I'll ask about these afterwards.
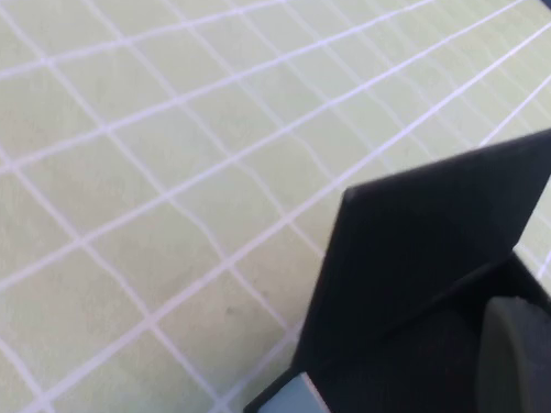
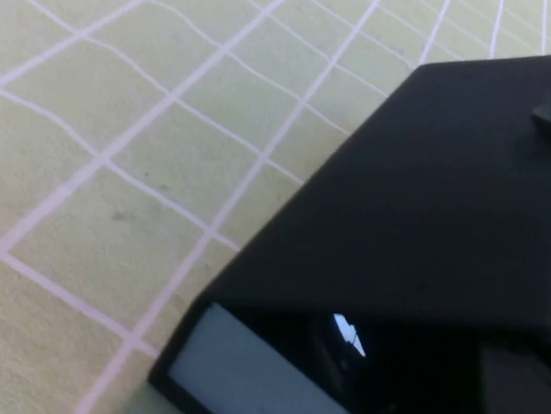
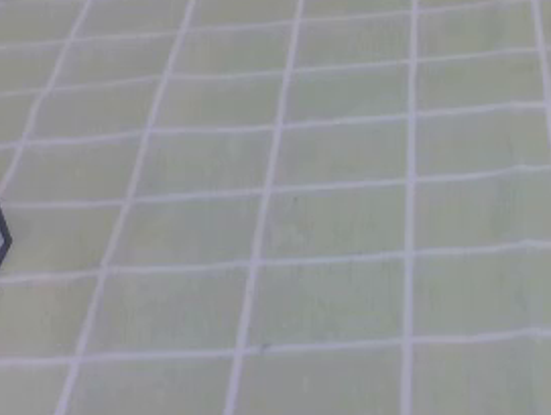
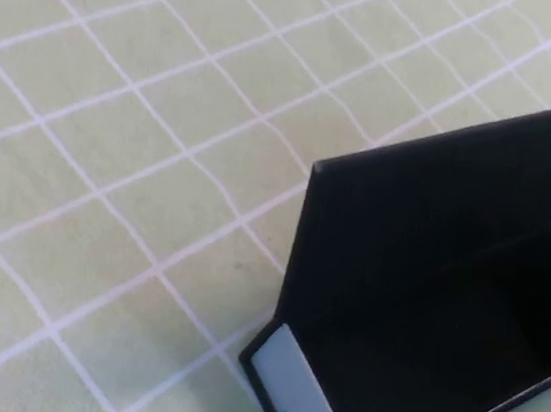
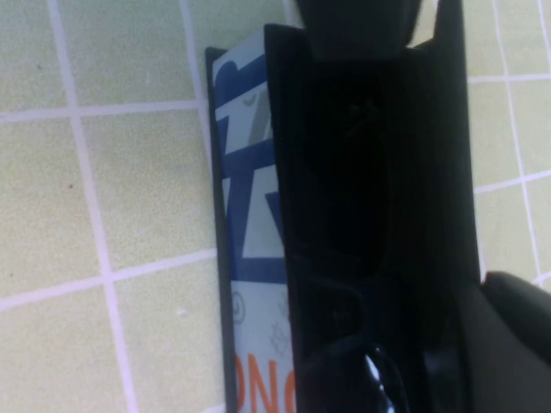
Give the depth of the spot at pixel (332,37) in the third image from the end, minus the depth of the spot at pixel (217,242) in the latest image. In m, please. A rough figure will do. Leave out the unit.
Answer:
0.32
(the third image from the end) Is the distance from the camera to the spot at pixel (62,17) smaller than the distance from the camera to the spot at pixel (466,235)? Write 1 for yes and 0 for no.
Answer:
0
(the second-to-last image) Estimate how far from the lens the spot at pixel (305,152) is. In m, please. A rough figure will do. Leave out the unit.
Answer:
0.39
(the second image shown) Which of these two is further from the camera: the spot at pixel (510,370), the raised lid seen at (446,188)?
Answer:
raised lid seen at (446,188)
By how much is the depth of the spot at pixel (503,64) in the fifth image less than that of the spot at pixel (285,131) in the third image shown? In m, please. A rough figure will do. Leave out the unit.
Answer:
0.19
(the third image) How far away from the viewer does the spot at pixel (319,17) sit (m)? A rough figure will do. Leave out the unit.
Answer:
0.51
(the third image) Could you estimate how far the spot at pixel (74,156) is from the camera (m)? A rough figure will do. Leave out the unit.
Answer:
0.46
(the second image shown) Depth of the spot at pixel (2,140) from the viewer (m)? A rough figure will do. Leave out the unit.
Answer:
0.18
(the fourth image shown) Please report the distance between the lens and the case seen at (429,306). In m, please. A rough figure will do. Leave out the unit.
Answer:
0.34
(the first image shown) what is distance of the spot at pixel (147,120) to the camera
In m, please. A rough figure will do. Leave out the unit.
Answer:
0.31
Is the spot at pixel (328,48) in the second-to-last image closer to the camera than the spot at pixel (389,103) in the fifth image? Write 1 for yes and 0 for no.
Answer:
0
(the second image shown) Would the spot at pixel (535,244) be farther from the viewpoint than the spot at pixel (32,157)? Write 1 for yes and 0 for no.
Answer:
0
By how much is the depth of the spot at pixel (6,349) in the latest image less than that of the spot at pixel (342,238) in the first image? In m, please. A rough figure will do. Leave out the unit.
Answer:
0.06
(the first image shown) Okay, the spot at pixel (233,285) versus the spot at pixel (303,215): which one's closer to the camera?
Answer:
spot at pixel (233,285)
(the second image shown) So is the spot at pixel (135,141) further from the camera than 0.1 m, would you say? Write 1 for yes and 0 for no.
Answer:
1
